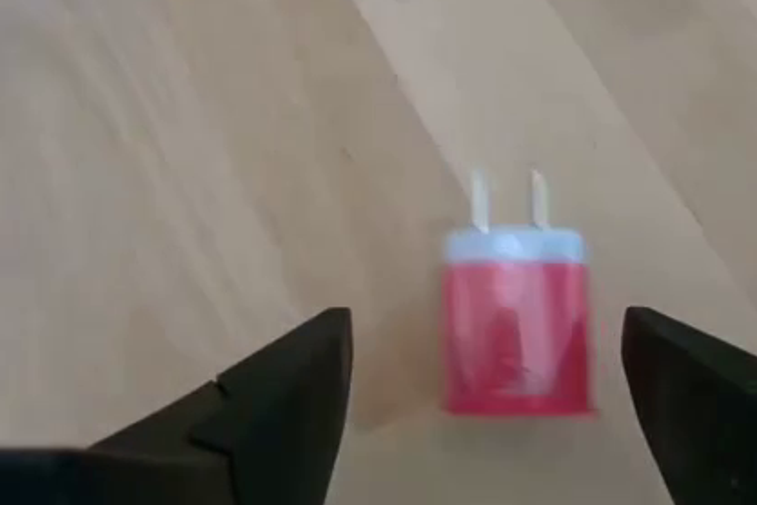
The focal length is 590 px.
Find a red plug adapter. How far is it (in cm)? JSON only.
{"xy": [516, 333], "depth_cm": 10.7}
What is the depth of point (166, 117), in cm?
15.3
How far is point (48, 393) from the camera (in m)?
0.133
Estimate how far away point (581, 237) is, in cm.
14.1
